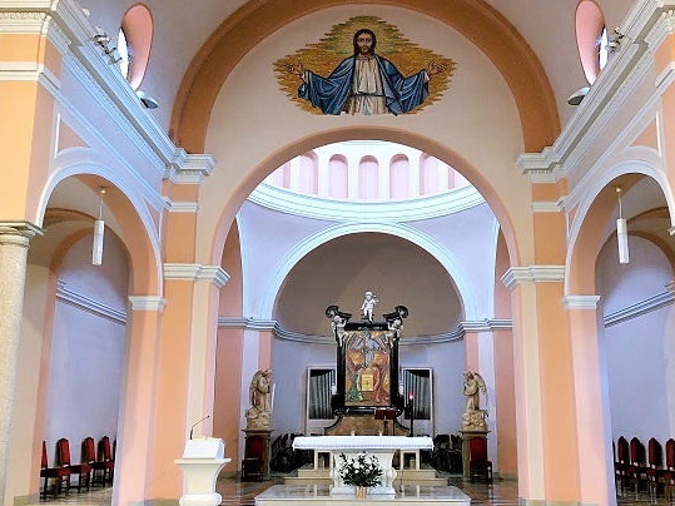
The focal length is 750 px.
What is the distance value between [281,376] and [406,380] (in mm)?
3467

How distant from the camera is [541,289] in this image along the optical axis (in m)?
11.5

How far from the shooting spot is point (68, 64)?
8.22m

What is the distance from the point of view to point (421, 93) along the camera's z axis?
41.3 feet

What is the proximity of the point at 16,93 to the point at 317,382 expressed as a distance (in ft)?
47.4

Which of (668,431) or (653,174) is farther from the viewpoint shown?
(668,431)

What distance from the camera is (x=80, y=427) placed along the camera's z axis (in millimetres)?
15660

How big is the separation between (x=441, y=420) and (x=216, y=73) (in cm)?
1196

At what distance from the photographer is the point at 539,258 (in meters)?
11.6

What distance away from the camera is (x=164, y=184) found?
39.4ft

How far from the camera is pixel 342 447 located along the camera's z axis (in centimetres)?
1284

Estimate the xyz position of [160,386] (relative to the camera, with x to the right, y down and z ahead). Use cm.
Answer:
(-267, 202, 1137)

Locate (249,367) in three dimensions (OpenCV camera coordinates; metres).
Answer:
(-2.13, 2.79, 18.21)

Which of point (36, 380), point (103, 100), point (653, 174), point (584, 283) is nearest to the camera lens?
point (653, 174)

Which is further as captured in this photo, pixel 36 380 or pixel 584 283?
pixel 36 380

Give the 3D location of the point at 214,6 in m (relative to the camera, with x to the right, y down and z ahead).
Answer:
(-1.89, -3.80, 11.67)

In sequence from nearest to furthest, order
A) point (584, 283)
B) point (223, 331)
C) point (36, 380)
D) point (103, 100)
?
point (103, 100), point (584, 283), point (36, 380), point (223, 331)

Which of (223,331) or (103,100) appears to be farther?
(223,331)

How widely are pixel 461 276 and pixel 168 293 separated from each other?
9.27 meters

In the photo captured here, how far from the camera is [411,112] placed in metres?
12.5

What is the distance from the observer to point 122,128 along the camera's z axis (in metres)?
9.98

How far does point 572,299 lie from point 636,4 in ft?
15.4

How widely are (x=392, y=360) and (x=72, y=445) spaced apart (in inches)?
296
